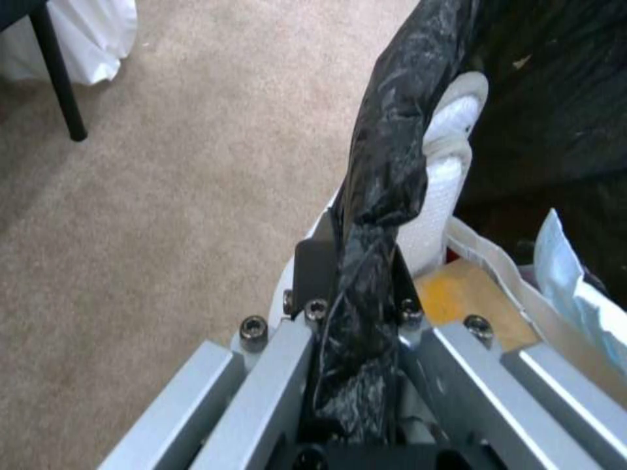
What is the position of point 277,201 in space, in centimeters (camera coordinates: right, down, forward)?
(-6.1, -4.4, 59.7)

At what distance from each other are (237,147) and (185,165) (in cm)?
10.4

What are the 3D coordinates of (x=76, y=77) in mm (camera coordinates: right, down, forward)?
(-419, -208, 571)

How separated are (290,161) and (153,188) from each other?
25.8 centimetres

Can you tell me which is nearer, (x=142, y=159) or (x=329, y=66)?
(x=142, y=159)

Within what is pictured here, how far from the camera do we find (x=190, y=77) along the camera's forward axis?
712 mm

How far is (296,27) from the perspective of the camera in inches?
36.31

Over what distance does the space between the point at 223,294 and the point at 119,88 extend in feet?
1.374

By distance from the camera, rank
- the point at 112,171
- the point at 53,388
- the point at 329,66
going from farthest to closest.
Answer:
the point at 329,66
the point at 112,171
the point at 53,388

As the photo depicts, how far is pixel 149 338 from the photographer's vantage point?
0.435 metres

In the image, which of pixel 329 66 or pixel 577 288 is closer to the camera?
pixel 577 288

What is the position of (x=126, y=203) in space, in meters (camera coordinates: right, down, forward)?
(-0.304, -0.036, 0.527)

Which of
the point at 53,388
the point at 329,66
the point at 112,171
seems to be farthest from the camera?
the point at 329,66

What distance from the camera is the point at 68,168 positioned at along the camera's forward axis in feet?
1.755

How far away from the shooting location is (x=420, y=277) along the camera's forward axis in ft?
0.621

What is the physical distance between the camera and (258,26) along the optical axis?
877mm

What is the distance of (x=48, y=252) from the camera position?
461 millimetres

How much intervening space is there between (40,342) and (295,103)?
56.9 centimetres

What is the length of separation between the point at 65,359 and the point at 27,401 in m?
0.046

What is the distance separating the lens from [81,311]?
43.3 cm

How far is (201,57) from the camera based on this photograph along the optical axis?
2.484ft

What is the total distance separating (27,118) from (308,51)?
24.46 inches
